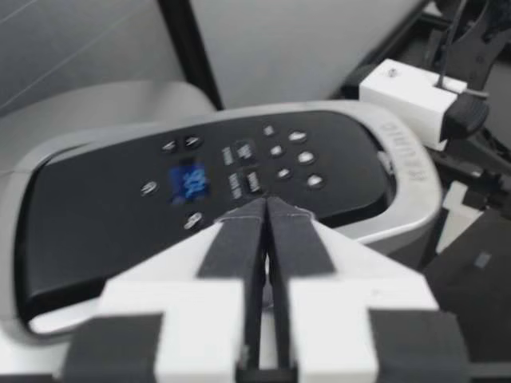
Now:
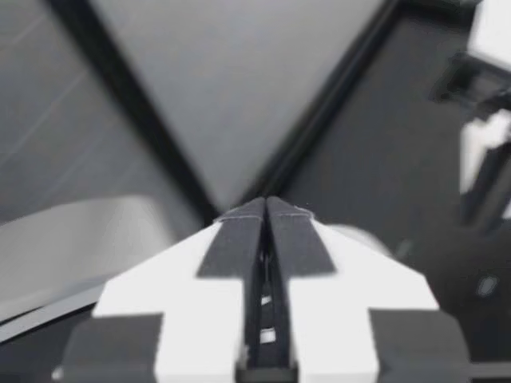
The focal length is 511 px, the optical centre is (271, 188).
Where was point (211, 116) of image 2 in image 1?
[254, 71]
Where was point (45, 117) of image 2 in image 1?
[123, 26]
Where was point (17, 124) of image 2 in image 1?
[102, 24]
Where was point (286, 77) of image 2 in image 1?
[321, 57]
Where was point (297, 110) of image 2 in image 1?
[327, 92]
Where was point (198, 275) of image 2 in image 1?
on the gripper
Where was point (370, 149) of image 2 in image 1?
hidden
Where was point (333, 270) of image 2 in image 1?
on the gripper
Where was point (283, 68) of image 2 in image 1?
[320, 47]
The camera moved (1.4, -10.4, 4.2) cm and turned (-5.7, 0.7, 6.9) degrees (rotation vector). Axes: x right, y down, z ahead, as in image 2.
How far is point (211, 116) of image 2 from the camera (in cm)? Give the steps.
Match in image 1: (254, 71)
Lens distortion: small
With the camera's turn undone = (254, 71) rotated by (5.7, -0.7, -6.9) degrees = (230, 19)
Parallax in y = 19 - 116 = -97 px
Pixels from centre = 19 - 188 = -169 px
Depth = (focal length · move down - pixels from centre · move ahead) / parallax = (511 · (-10.4) - (-169) · 4.2) / (-97) = (-5314.4 - (-709.8)) / (-97) = -4604.6 / (-97) = 47.5 cm
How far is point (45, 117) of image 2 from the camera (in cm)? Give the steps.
Match in image 1: (123, 26)
Lens distortion: small
With the camera's turn undone = (123, 26) rotated by (5.7, -0.7, -6.9) degrees = (88, -12)
Parallax in y = -12 - 117 = -129 px
Pixels from centre = -12 - 188 = -200 px
Depth = (focal length · move down - pixels from centre · move ahead) / parallax = (511 · (-10.4) - (-200) · 4.2) / (-129) = (-5314.4 - (-840)) / (-129) = -4474.4 / (-129) = 34.7 cm
